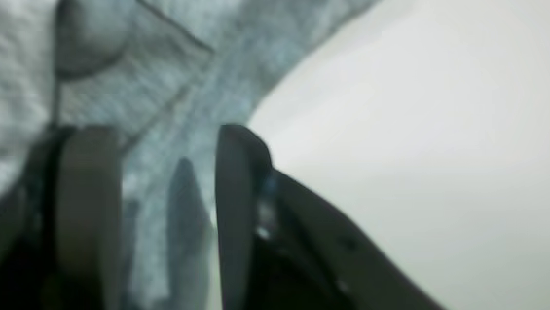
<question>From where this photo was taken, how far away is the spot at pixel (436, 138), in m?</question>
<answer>0.172 m</answer>
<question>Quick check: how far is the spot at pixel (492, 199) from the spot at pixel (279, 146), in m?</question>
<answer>0.070 m</answer>
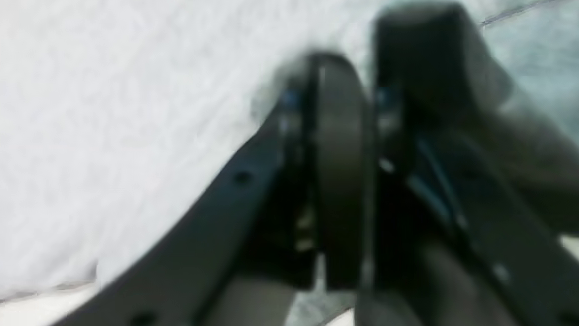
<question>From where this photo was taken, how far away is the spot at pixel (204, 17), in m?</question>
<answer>0.252 m</answer>
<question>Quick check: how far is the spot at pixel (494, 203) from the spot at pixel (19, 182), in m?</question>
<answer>0.289 m</answer>
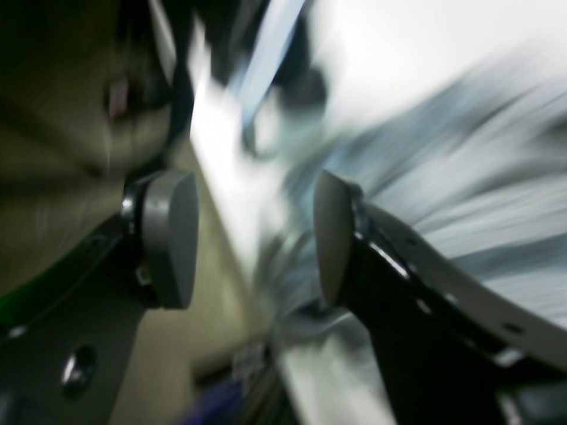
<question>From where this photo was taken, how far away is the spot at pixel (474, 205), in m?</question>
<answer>0.204 m</answer>
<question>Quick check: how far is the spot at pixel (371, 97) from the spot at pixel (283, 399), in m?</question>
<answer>0.214 m</answer>
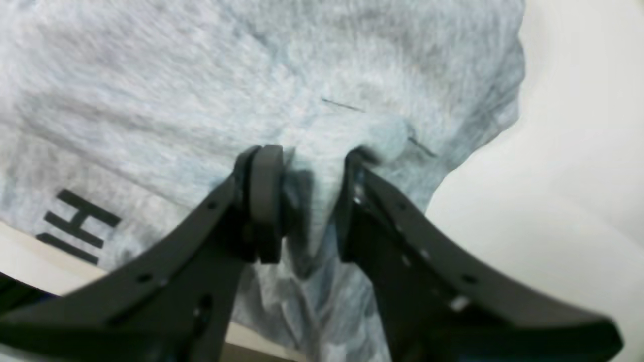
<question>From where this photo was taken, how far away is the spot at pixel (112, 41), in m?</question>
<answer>0.124 m</answer>
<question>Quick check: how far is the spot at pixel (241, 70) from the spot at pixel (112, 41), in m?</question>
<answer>0.059 m</answer>
